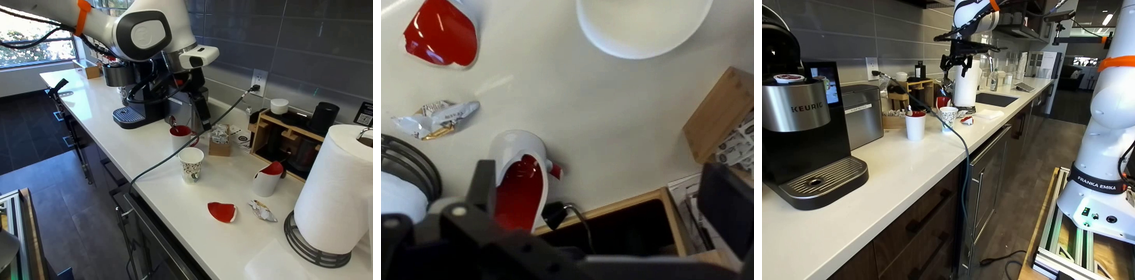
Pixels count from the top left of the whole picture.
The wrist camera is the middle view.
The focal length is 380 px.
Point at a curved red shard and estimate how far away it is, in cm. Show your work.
Position in the image: (442, 32)
Opposite edges: (431, 63), (461, 0)
Size in pixels = √((461 - 431)² + (63 - 0)²) = 70 px
Actual size ≈ 7.0 cm
Depth = focal length × actual size / size in pixels = 380 × 7.0 / 70 = 38.0 cm
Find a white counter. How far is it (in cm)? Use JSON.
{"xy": [599, 98], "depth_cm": 43.2}
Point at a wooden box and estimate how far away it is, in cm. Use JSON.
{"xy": [714, 115], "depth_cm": 40.1}
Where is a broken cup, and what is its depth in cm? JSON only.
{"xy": [517, 147], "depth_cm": 43.7}
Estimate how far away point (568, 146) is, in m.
0.480
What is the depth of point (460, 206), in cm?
11.7
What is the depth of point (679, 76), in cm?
40.8
